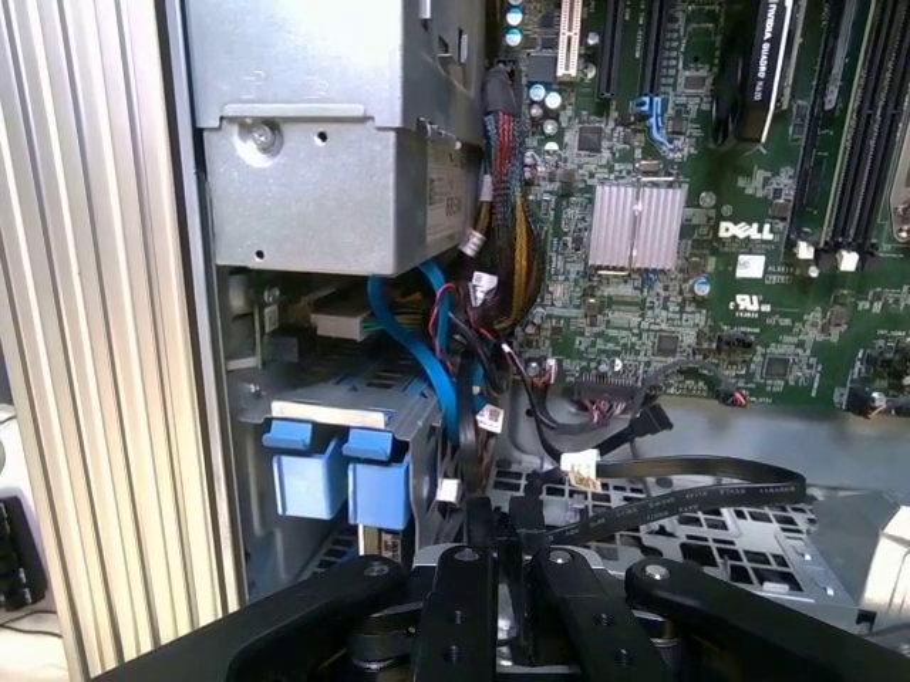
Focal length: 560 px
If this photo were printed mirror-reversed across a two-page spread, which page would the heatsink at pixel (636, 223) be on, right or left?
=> left
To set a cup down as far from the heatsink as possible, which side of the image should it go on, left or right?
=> left
